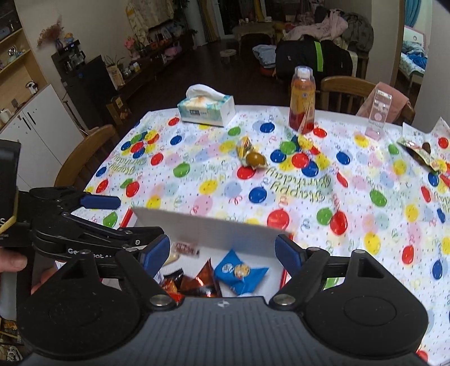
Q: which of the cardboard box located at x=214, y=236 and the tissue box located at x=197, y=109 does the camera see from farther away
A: tissue box
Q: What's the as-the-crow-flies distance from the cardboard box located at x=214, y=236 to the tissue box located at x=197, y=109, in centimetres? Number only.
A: 41
